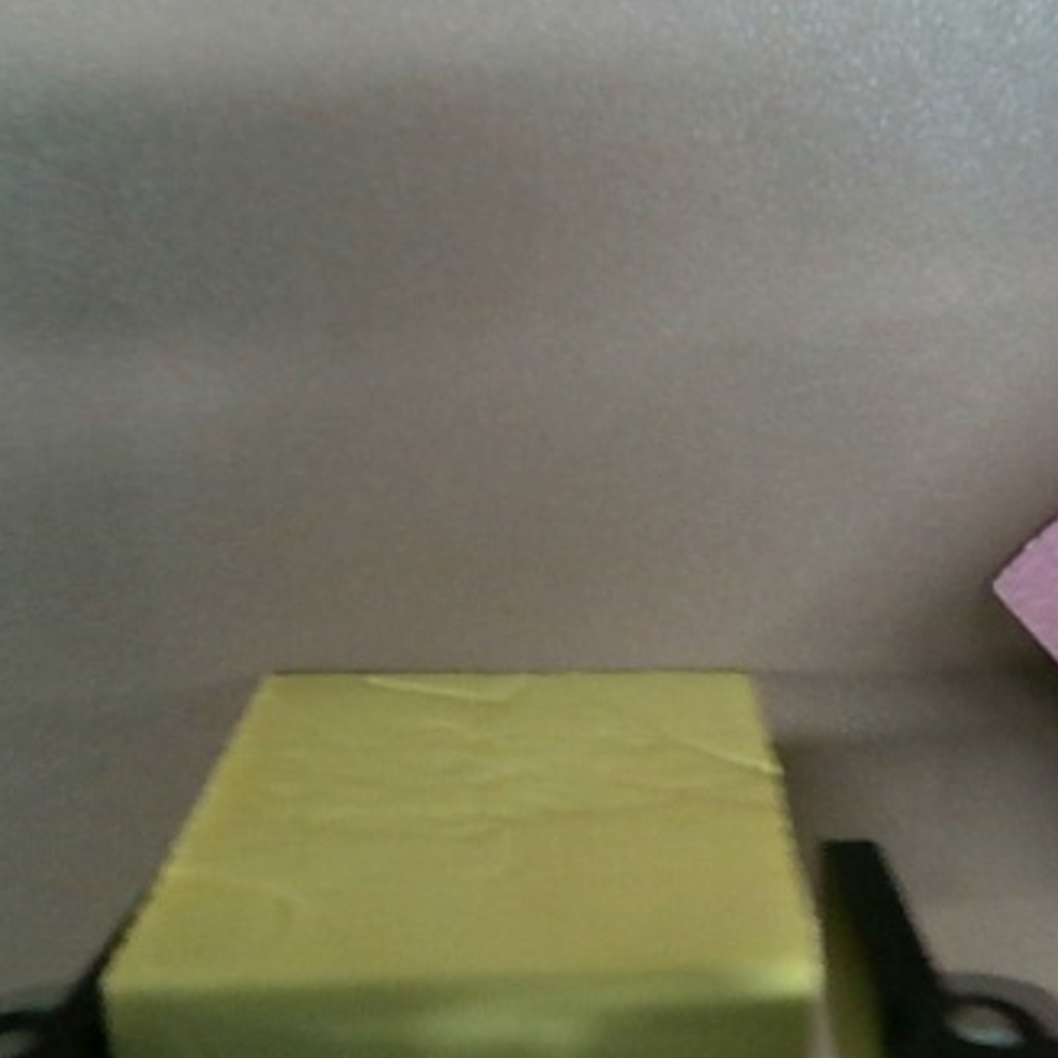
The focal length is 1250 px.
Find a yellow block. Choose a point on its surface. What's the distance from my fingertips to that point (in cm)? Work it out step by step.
Where the fingertips would meet: at (532, 882), depth ≈ 16.4 cm
Yellow block: at (472, 930), depth ≈ 11.2 cm
Forward = object depth - fingertip depth = 11.2 - 16.4 = -5.2 cm
Right of the fingertips ≈ -0.2 cm
Down from the fingertips ≈ -1.4 cm
Straight-line distance = √(forward² + right² + down²) = √((-5.2)² + (-0.2)² + (-1.4)²) = 5.4 cm
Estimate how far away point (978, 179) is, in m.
0.15
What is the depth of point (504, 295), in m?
0.15
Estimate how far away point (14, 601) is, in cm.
15.9
